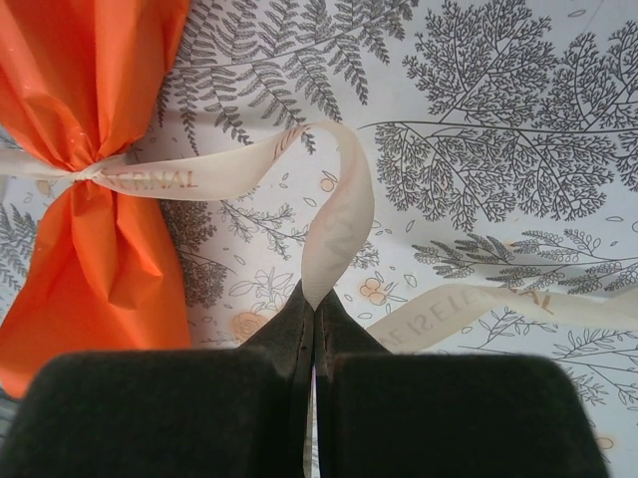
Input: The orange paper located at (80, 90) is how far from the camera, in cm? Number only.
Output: 17.8
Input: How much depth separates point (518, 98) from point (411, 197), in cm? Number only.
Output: 2.9
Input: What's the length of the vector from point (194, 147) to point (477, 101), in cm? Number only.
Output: 15.6
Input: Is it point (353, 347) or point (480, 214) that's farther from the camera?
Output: point (480, 214)
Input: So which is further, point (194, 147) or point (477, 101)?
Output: point (194, 147)
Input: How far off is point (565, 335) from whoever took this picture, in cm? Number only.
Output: 20.3
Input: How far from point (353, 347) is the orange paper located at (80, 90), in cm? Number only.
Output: 17.6
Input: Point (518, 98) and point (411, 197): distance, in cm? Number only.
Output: 6.6
